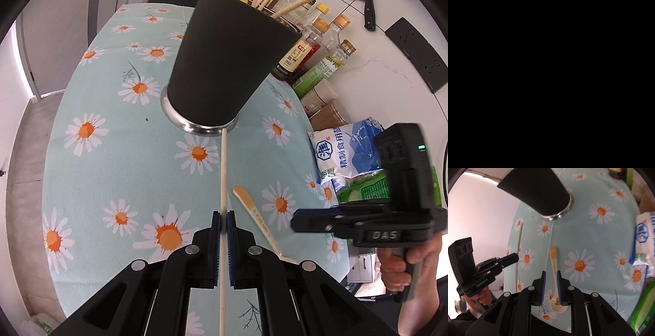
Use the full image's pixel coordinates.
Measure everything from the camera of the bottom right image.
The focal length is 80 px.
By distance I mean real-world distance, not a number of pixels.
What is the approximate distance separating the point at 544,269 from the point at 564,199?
179mm

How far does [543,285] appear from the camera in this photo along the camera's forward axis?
87mm

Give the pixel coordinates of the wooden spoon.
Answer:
(555, 270)

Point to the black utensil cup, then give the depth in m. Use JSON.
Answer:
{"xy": [537, 190], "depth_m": 0.108}

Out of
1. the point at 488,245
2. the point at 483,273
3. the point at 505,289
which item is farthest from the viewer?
the point at 488,245

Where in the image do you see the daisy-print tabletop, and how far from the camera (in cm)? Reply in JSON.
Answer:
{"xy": [596, 238], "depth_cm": 13.9}

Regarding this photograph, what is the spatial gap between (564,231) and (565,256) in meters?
0.059

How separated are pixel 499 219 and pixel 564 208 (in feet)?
4.607

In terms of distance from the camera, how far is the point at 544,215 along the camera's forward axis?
0.658 feet

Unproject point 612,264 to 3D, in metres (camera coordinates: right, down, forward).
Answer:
(0.118, 0.022, 0.117)

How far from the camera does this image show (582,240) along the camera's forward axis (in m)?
0.156

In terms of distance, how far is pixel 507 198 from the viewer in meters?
1.085

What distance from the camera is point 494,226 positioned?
1.037 metres

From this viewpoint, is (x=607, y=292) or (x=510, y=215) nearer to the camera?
(x=607, y=292)

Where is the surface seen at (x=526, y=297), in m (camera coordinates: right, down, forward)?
(-0.022, 0.040, 0.062)

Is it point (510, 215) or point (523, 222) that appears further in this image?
point (510, 215)

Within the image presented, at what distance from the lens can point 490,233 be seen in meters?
1.002

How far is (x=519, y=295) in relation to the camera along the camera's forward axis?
0.067m

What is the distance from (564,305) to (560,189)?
0.200 m

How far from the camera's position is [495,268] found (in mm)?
121
